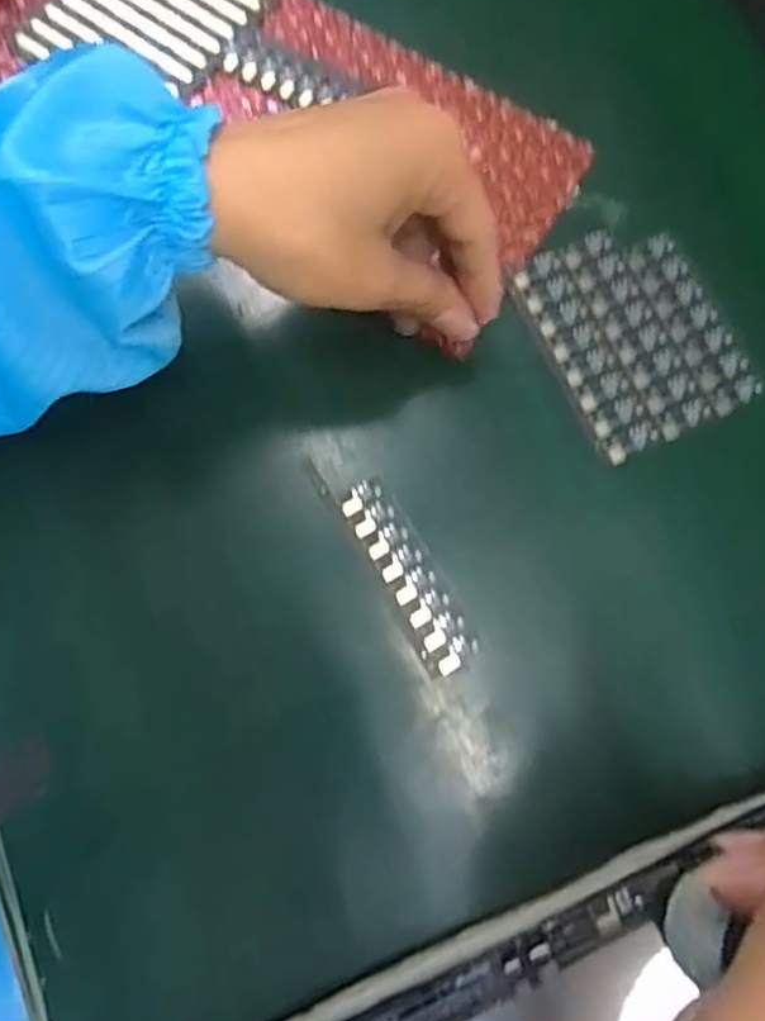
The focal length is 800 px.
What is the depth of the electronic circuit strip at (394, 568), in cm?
31.2
